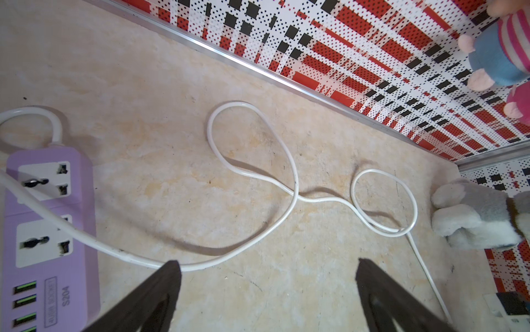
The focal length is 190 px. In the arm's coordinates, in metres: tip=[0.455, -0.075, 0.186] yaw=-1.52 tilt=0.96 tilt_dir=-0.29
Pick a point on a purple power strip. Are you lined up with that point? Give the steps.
Purple power strip: pixel (63, 308)
Going straight down, the gripper lands at: (211, 258)
Error right in the picture ≈ -0.121 m
Error up in the picture ≈ -0.033 m
Picture right, in the arm's axes = (cos(yaw), sin(yaw)) = (cos(-1.52), sin(-1.52)) = (0.051, -0.999)
Picture up, in the arm's axes = (-sin(yaw), cos(yaw)) = (0.999, 0.051)
Move = error right * picture right + error up * picture up = -0.121 * (0.051, -0.999) + (-0.033) * (0.999, 0.051) = (-0.039, 0.119) m
Goal = tip + move = (0.455, -0.075) + (-0.039, 0.119) = (0.416, 0.044) m
Distance to move = sqrt((-0.039)^2 + 0.119^2) = 0.125 m
Lined up (within 0.02 m)? 0.125 >= 0.02, so no
